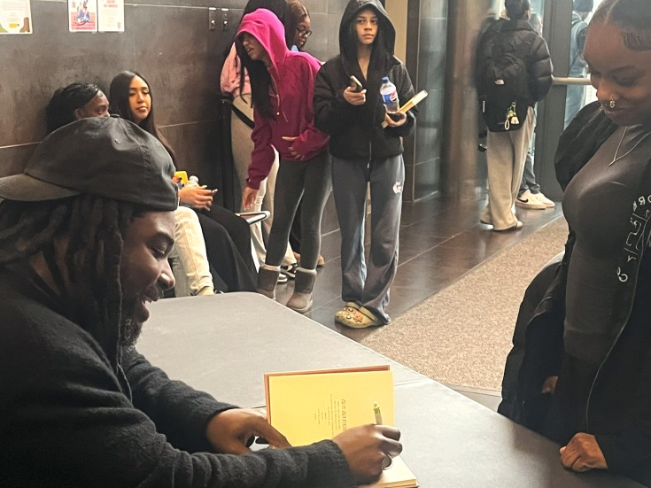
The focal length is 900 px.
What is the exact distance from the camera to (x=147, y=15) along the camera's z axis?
4.77 m

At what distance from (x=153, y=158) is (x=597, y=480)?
0.90m

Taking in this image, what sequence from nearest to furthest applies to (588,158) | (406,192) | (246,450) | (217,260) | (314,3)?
(246,450) → (588,158) → (217,260) → (314,3) → (406,192)

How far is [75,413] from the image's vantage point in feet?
3.57

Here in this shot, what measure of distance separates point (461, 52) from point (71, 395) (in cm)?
712

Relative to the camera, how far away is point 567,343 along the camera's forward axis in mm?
1769

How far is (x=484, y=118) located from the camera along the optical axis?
265 inches

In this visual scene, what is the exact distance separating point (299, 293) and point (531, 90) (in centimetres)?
284

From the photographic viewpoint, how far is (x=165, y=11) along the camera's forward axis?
488cm

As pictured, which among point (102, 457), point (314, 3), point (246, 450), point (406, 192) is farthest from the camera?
point (406, 192)

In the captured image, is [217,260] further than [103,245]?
Yes

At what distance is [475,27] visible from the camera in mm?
7714

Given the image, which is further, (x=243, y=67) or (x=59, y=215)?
(x=243, y=67)

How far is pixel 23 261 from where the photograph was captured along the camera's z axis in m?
1.16

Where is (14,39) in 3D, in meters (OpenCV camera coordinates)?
(-1.38, -0.91, 4.01)

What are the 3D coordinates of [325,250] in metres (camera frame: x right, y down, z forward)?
(0.00, 0.04, 6.16)

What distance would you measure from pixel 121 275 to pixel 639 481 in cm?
97

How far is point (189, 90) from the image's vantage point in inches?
202

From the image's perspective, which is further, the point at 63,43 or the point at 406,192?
the point at 406,192

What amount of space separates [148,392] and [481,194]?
269 inches

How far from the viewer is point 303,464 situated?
1315mm

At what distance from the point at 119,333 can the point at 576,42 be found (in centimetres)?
751

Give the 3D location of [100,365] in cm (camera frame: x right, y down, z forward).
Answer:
(-29, 15, 114)
